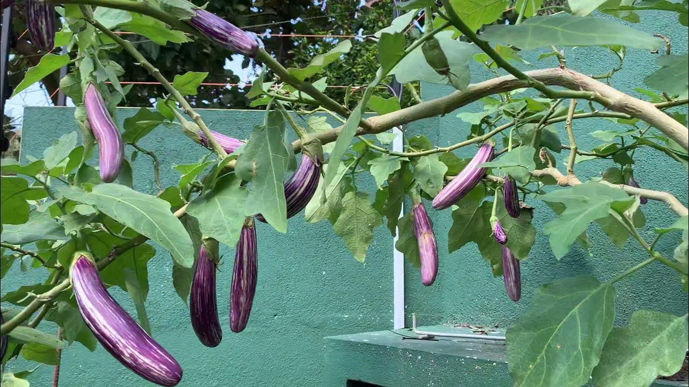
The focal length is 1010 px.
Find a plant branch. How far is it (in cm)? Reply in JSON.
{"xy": [163, 83], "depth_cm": 149.8}
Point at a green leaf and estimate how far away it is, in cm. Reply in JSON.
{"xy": [569, 33], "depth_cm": 111.3}
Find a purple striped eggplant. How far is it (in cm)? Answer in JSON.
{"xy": [120, 328], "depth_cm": 111.6}
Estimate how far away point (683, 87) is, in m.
1.10
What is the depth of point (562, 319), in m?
1.48
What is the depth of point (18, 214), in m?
1.28
